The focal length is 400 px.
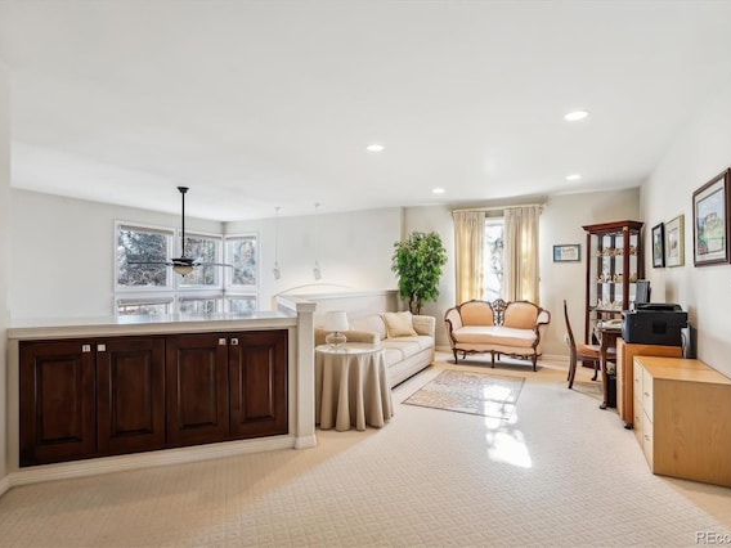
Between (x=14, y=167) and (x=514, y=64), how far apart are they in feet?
17.9

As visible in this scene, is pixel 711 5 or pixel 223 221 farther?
pixel 223 221

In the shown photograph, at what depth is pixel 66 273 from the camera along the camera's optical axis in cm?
625

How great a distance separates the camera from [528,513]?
87.3 inches

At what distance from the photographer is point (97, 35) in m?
2.17

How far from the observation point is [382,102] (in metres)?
2.97

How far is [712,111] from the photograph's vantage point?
2.87 metres

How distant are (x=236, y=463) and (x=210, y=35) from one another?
107 inches

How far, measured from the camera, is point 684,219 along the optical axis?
11.5 feet

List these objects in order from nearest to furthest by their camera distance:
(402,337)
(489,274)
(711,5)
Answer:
(711,5)
(402,337)
(489,274)

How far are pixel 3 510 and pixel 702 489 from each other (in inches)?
161

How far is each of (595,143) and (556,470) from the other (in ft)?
9.78

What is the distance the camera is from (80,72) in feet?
8.40

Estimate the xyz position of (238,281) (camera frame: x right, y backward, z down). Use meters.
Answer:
(-2.89, -9.21, 0.16)

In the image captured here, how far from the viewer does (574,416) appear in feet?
12.4

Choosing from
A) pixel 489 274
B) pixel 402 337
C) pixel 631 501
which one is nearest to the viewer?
pixel 631 501

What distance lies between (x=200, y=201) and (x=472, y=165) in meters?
4.66

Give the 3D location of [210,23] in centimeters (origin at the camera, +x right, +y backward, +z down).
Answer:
(-79, -206, -128)

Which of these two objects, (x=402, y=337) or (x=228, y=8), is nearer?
(x=228, y=8)

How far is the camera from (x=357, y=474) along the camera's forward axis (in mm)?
2690

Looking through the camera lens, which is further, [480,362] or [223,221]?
[223,221]

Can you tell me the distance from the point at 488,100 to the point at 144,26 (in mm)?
2209

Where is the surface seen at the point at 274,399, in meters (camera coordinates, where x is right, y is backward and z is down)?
(-0.69, -3.09, 0.96)
